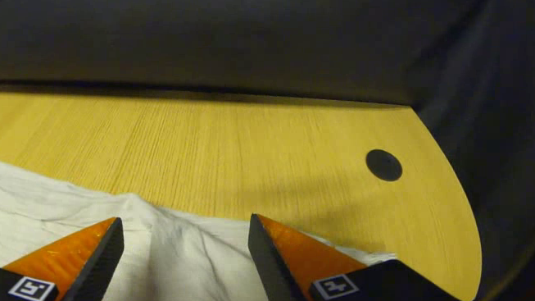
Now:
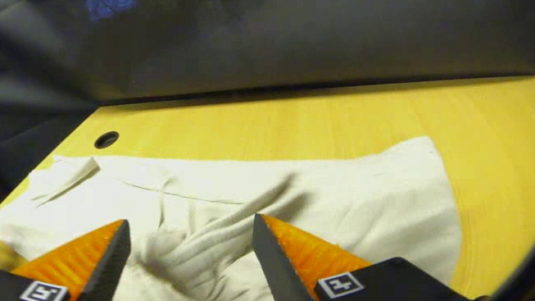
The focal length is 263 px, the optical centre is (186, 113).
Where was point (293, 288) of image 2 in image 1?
on the gripper
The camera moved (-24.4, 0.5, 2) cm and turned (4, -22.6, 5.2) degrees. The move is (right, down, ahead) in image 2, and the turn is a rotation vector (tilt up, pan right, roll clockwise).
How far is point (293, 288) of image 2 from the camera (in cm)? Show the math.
Match in image 1: it moves with the camera, so can't triangulate
Depth by eye ≈ 7.5 cm
